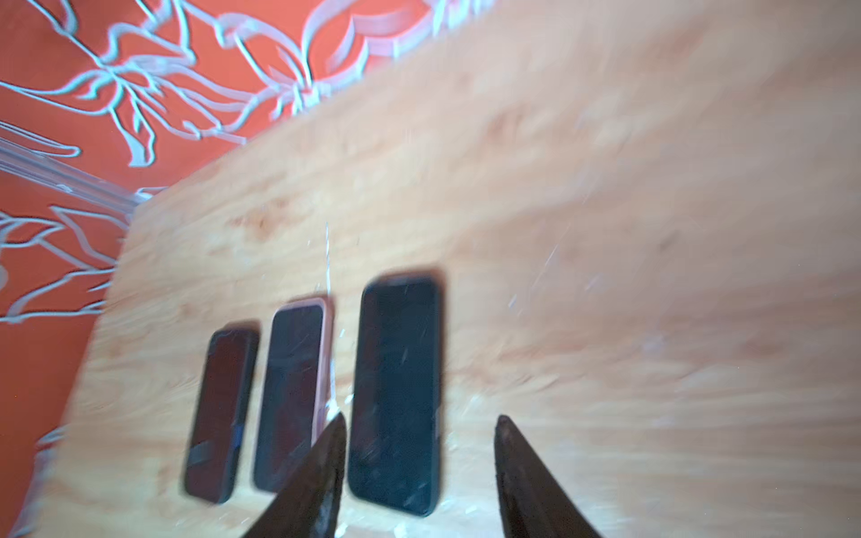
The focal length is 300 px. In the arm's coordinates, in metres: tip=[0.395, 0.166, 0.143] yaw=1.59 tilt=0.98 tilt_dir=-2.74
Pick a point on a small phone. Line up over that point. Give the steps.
Small phone: at (300, 342)
Where the gripper would land: (509, 415)
Error right in the image ~ -0.183 m
Error up in the image ~ 0.056 m
Image right, in the arm's axes = (cos(yaw), sin(yaw)) = (cos(1.59), sin(1.59)) = (-0.019, 1.000)
Image up, in the arm's axes = (-sin(yaw), cos(yaw)) = (-1.000, -0.019)
Move = error right * image right + error up * image up = -0.183 * (-0.019, 1.000) + 0.056 * (-1.000, -0.019) = (-0.053, -0.184) m
New position = tip + move = (0.395, 0.166) + (-0.053, -0.184) = (0.342, -0.018) m
Length of the move = sqrt((-0.053)**2 + (-0.184)**2) = 0.191 m
Lined up before the move (within 0.02 m)? 0.191 >= 0.02, so no
